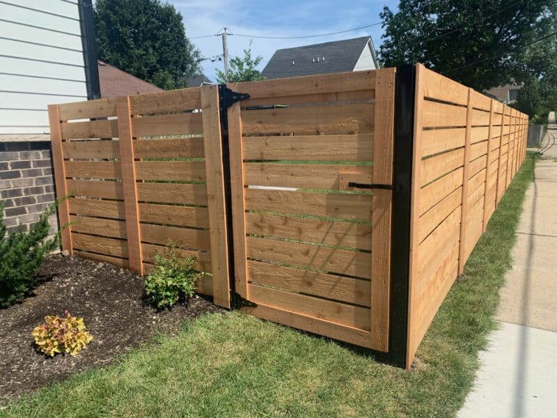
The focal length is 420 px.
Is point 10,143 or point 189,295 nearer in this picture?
point 189,295

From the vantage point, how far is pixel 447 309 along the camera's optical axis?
382 cm

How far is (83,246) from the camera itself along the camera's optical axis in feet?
16.0

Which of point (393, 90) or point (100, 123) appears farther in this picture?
point (100, 123)

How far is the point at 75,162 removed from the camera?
473cm

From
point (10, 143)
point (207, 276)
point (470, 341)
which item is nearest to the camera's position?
point (470, 341)

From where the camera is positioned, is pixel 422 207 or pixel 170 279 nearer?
pixel 422 207

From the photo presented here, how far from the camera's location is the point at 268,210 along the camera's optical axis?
3.34m

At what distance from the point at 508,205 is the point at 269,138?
288 inches

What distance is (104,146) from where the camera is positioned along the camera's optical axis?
14.4 ft

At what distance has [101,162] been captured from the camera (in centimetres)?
447

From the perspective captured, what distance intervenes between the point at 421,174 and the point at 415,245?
47cm

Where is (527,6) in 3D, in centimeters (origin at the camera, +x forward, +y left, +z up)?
(2411, -1445, 1174)

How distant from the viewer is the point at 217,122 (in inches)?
135

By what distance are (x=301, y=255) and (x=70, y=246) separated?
3211 millimetres

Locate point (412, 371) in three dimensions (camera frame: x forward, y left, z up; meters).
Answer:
(2.88, -0.93, -1.13)

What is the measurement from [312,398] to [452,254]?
90.2 inches

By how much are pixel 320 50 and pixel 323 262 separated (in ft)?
116

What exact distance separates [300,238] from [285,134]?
804mm

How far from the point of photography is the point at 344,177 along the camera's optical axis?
9.45 feet

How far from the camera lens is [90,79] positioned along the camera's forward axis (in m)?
5.95

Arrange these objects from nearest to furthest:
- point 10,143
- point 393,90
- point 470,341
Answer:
point 393,90 → point 470,341 → point 10,143

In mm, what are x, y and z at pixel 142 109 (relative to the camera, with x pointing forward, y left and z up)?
(3965, 1299, 954)
